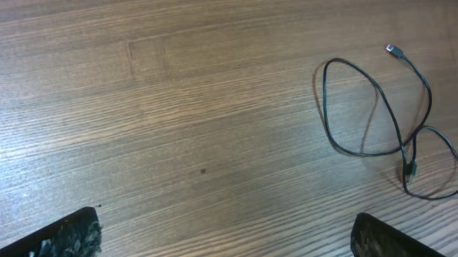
i need the depth for the small plug at (393, 50)

Approximately 381 mm.

In the tool frame, where vertically is the small plug at (393, 50) compared with the gripper's line of pointing?

Up: 8 mm.

What left-right shift would put the TCP in line with the small plug at (393, 50)?

Right: 238 mm.

